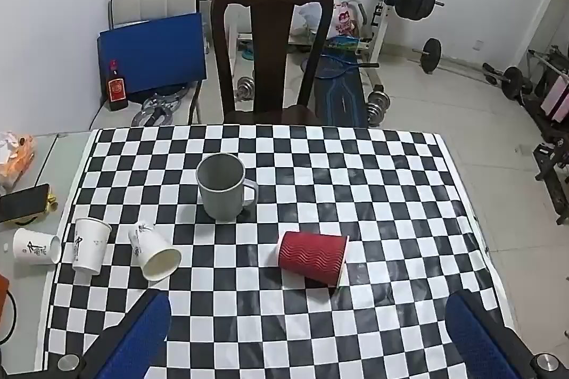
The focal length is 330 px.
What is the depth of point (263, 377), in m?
0.447
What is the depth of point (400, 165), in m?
0.738
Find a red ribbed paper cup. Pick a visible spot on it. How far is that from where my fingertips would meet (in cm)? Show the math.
Where the fingertips would meet: at (310, 288), depth ≈ 12.9 cm
Red ribbed paper cup: at (312, 257), depth ≈ 50.5 cm
Forward = object depth - fingertip depth = 50.5 - 12.9 = 37.6 cm
Right of the fingertips ≈ 0.5 cm
Down from the fingertips ≈ 5.7 cm
Distance = √(forward² + right² + down²) = √(37.6² + 0.5² + 5.7²) = 38.0 cm
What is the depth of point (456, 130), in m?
2.042
